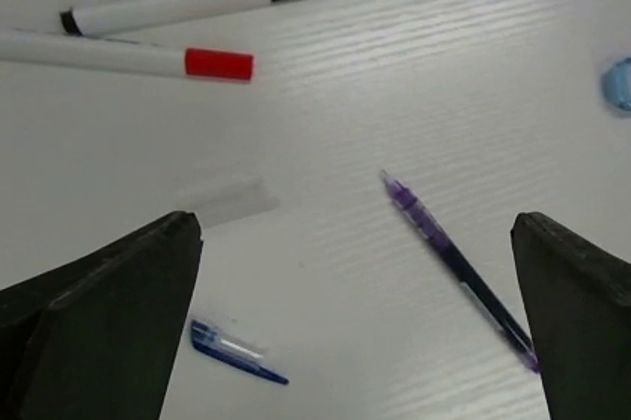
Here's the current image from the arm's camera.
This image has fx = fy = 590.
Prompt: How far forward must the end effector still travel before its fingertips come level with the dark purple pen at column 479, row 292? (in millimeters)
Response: 45 mm

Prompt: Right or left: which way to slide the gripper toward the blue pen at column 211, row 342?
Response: left

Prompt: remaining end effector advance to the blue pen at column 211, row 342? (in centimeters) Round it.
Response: 2 cm

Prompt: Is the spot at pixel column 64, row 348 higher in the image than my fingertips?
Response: no

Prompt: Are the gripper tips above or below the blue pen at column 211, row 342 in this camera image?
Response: above

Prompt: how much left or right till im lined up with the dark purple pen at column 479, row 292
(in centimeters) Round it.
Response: right by 5 cm

